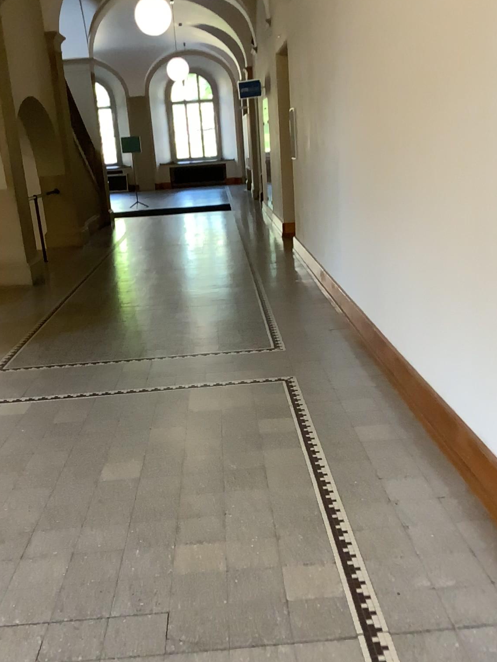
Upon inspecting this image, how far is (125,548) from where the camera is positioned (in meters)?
2.71

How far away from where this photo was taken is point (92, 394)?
14.6ft

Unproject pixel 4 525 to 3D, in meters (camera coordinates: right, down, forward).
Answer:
(-1.03, 0.82, 2.93)

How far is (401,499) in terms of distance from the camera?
9.65 ft

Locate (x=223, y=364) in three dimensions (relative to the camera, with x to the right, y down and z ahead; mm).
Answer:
(-168, 231, 4827)

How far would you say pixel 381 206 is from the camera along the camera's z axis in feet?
13.8

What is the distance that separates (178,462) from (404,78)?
2.24 m

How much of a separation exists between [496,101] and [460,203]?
0.52 m

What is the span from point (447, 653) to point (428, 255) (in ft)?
6.29

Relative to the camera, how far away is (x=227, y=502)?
9.86 ft

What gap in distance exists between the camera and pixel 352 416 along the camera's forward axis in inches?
152

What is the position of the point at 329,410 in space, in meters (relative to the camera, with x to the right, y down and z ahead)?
(0.46, 0.45, 3.96)

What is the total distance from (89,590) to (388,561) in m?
1.07

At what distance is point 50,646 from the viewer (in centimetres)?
218

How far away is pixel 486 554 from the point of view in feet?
8.29

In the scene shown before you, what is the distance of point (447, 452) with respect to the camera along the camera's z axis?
10.6ft

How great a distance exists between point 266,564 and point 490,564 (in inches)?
31.2

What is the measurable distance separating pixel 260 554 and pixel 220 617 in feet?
1.22
